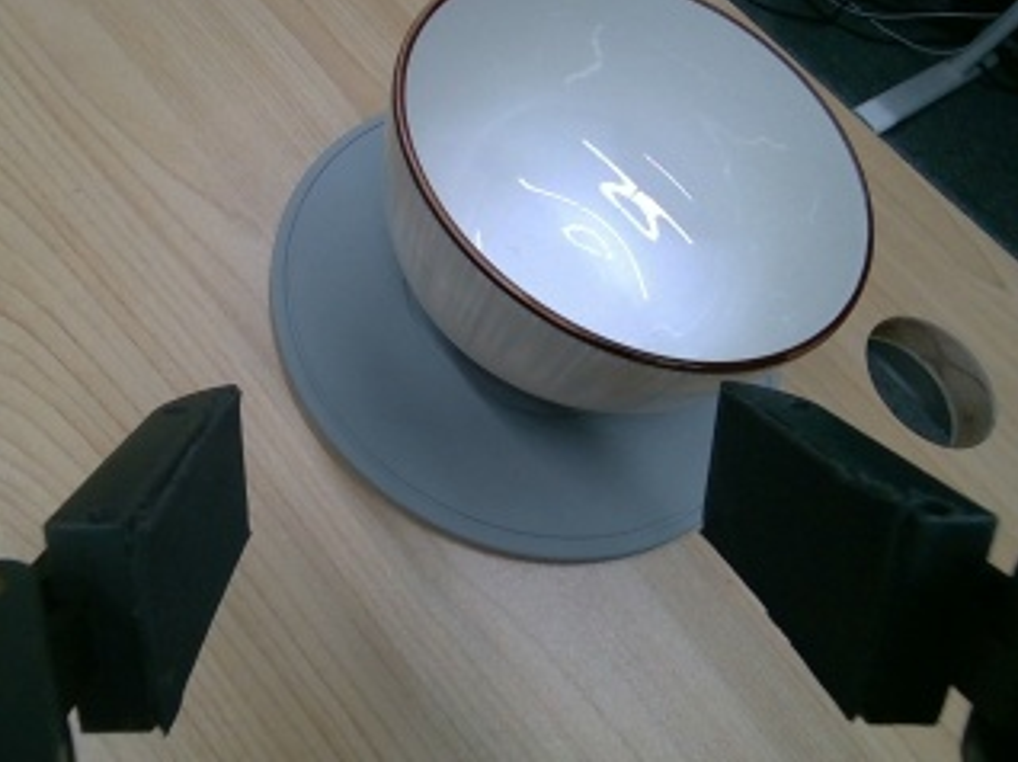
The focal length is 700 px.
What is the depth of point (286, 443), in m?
0.181
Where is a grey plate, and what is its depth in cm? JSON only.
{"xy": [552, 481], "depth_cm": 18.8}
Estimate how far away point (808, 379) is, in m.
0.231
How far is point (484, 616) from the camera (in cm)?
17.4
